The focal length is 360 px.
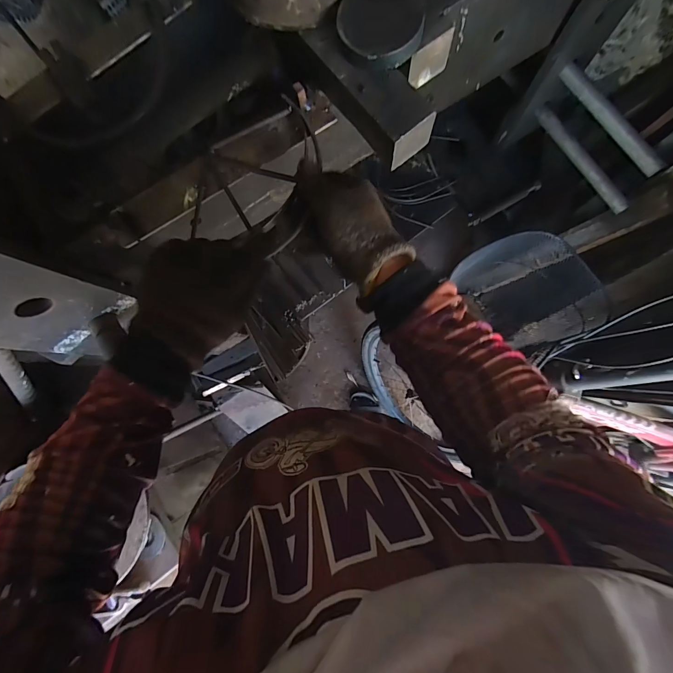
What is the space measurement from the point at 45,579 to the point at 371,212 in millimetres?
379

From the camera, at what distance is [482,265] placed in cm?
113.9

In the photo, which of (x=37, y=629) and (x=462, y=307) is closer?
(x=37, y=629)

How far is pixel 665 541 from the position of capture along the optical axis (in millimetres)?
181

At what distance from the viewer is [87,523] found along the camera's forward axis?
0.27m

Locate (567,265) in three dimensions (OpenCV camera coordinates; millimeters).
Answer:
(561, -173, 906)

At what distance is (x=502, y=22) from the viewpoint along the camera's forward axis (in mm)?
473

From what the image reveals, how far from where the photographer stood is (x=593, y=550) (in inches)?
7.32

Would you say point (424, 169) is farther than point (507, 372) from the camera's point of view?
Yes

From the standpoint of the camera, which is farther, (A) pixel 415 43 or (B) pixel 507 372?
(A) pixel 415 43

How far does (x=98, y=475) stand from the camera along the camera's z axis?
27.5 cm

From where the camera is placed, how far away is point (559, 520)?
0.689 ft

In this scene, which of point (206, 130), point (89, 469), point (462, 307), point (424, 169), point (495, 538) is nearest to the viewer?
point (495, 538)

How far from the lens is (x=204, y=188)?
1.280ft

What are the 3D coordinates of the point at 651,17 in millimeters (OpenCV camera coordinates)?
(626, -636, 748)

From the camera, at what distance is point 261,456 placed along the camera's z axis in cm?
32.3

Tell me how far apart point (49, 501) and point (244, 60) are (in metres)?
0.64

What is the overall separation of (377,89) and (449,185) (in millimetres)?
673

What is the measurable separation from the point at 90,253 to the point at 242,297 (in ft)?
0.78

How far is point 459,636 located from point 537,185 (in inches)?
40.91

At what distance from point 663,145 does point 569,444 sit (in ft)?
2.70

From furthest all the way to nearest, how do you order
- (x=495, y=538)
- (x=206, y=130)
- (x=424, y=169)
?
1. (x=424, y=169)
2. (x=206, y=130)
3. (x=495, y=538)

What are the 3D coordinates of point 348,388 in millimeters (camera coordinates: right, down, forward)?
(39, 188, 1302)
